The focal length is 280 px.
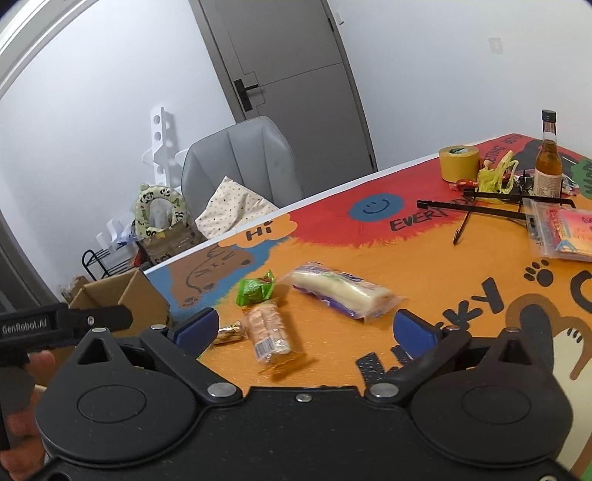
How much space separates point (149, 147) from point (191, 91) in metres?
0.49

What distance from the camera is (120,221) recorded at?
1.82 meters

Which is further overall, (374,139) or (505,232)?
(374,139)

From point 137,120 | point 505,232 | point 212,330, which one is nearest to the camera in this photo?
point 212,330

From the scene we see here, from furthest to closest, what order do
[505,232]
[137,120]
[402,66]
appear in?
[137,120]
[402,66]
[505,232]

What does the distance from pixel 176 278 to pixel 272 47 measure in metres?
1.69

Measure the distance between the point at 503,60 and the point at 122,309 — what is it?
96.3 centimetres

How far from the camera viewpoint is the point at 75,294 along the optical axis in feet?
5.92

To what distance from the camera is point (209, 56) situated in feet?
4.68

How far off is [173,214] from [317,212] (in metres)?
1.39

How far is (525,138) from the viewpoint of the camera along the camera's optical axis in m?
0.51

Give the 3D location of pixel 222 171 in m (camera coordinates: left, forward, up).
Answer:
(0.320, 1.038, 0.289)

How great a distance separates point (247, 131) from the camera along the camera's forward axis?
99.7 cm

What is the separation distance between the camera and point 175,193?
151.7 cm

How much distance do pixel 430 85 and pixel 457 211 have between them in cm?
87.7

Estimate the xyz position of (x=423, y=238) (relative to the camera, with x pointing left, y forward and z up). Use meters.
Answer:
(-0.160, 0.347, 0.009)

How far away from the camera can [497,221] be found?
12.51 inches

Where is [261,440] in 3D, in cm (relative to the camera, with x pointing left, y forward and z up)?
(0.8, 4.2, -3.7)

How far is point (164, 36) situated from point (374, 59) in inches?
54.04

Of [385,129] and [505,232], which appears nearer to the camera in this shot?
[505,232]

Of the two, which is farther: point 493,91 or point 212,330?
point 493,91

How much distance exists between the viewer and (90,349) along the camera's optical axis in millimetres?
64

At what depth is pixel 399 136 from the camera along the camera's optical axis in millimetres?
1425
